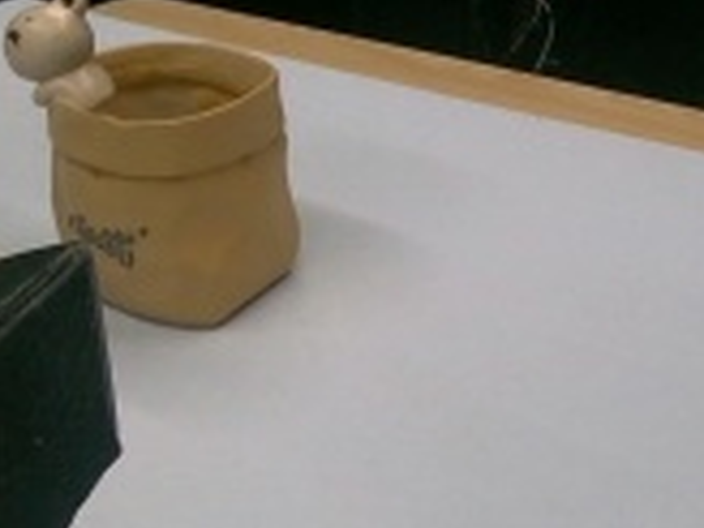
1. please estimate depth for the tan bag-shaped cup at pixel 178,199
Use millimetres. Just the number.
301
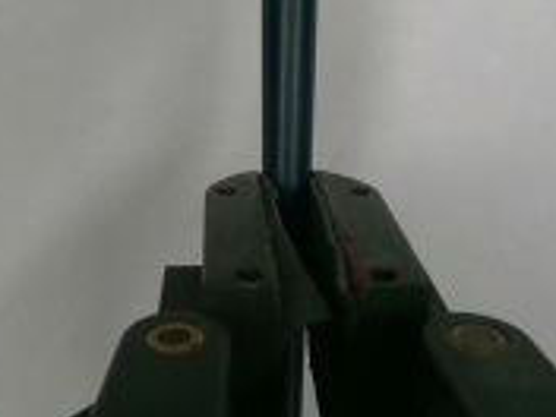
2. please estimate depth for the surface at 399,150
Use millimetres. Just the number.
133
